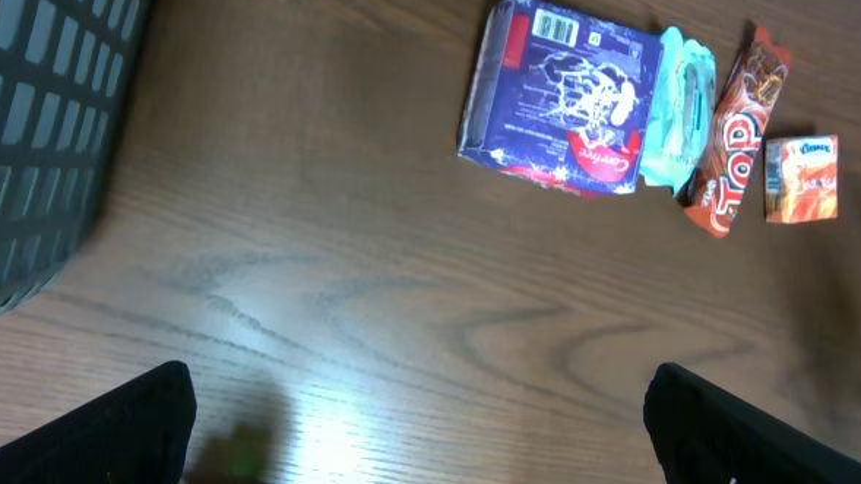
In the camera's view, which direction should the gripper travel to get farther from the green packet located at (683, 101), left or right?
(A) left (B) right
(A) left
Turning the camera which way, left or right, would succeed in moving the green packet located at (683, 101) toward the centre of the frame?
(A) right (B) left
(A) right
